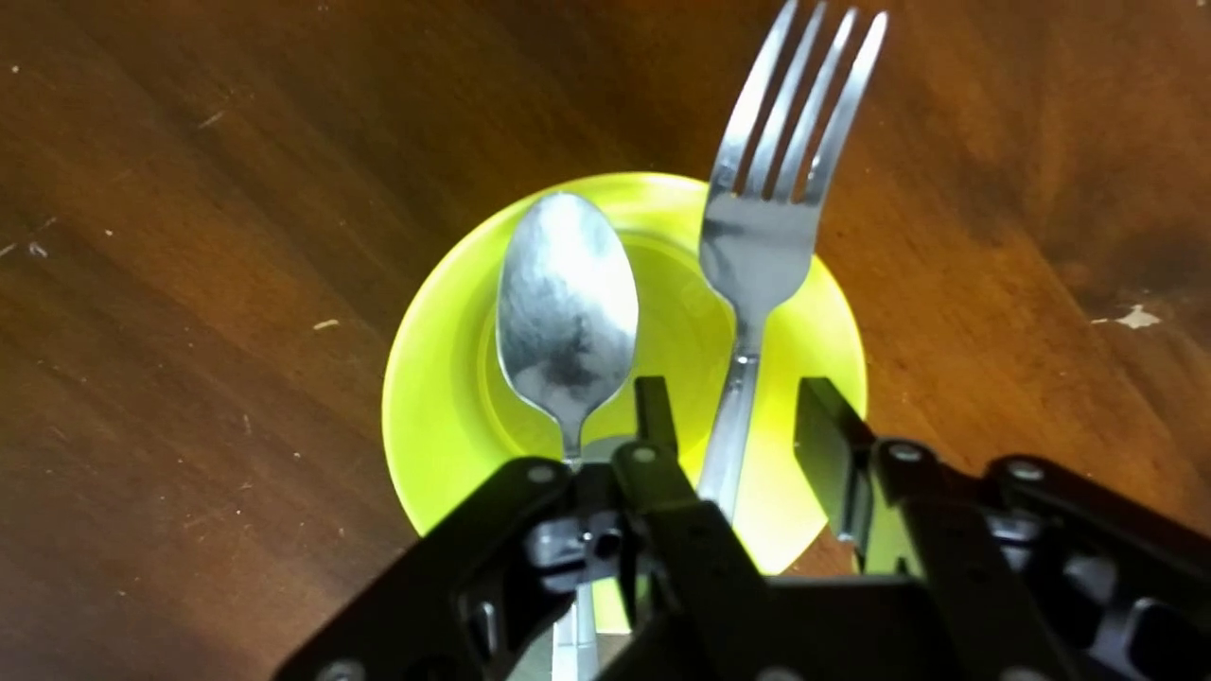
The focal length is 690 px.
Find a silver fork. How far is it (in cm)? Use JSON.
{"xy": [759, 230], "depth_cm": 15.8}
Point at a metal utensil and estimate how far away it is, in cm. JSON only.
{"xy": [570, 301], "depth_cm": 16.0}
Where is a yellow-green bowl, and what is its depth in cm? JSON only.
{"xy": [460, 424], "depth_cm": 19.5}
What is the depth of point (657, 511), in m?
0.102
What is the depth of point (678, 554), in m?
0.092
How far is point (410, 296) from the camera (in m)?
0.203
